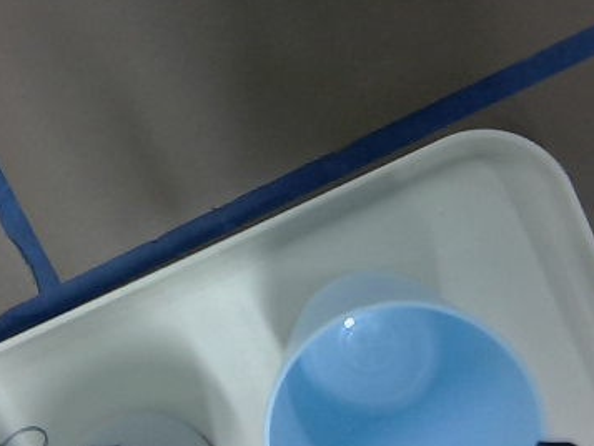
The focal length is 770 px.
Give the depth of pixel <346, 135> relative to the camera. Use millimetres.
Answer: 257
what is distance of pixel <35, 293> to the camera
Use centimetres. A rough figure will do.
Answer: 26
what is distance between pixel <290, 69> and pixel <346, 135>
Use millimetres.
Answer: 29
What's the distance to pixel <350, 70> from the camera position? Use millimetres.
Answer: 254
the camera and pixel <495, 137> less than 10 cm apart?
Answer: No.
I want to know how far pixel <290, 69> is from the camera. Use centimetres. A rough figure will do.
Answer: 25
